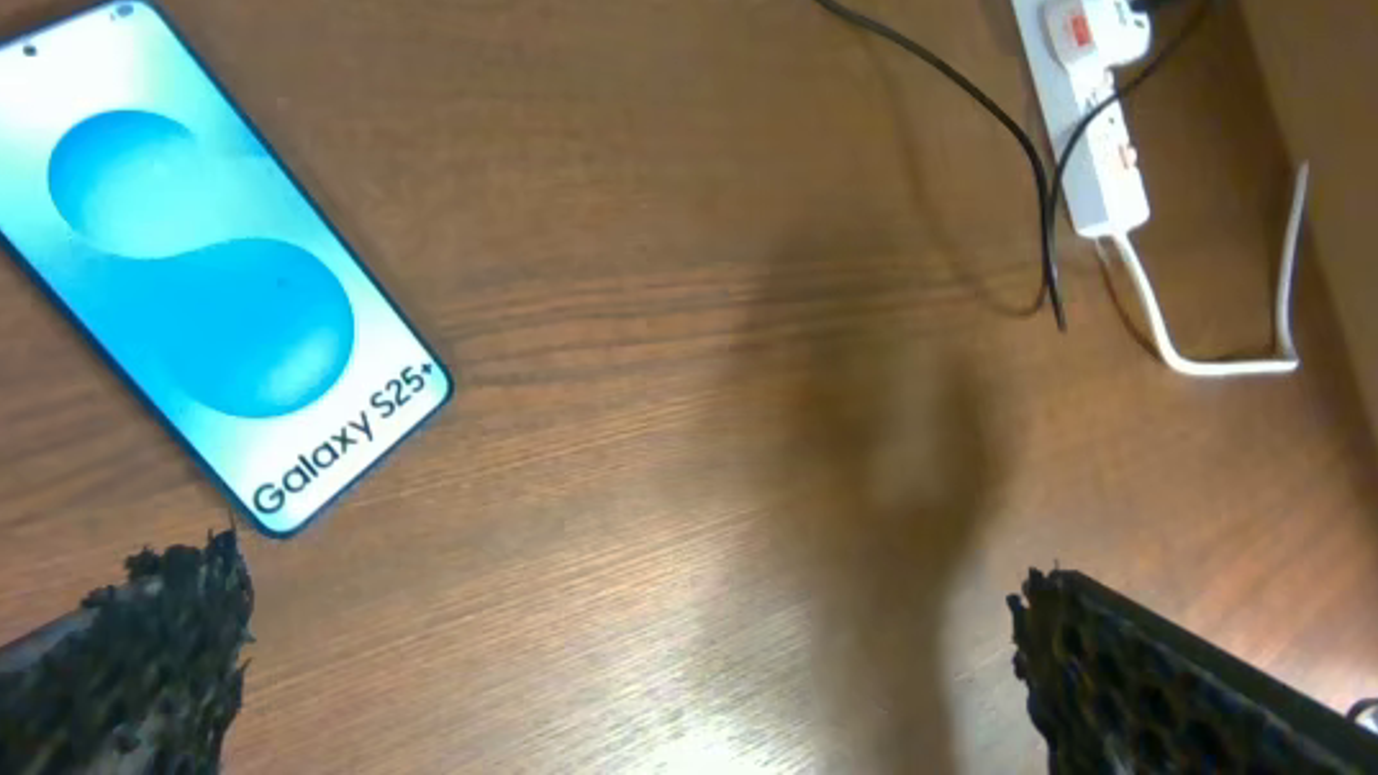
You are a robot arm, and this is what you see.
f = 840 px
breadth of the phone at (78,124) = 73 millimeters
